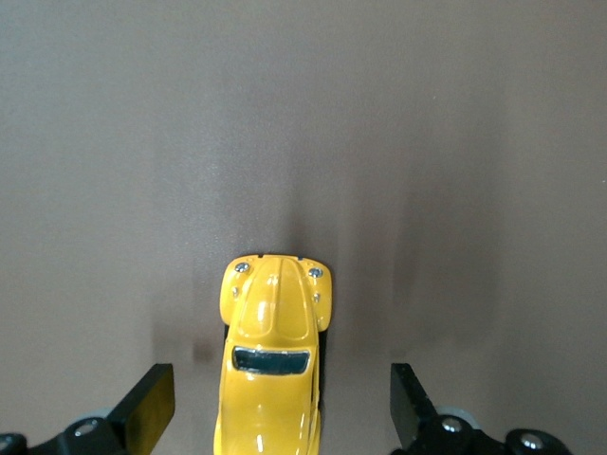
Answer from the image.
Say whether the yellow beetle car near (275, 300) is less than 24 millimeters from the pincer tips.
no
